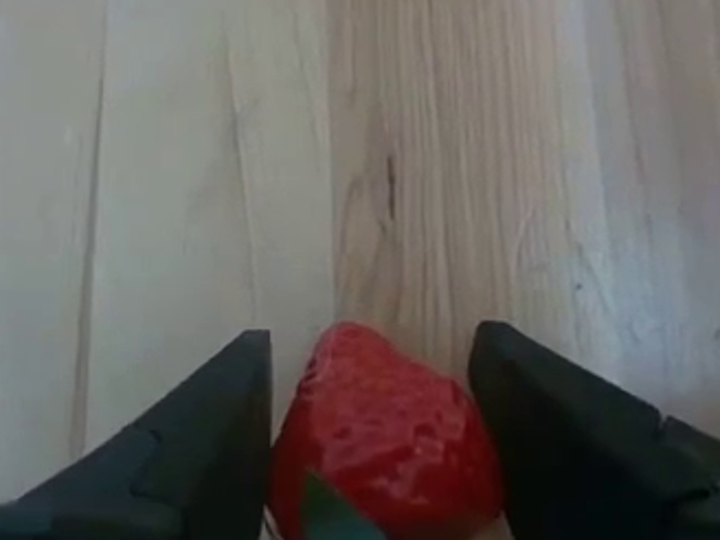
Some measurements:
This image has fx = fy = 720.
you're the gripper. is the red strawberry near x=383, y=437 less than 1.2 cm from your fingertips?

No.

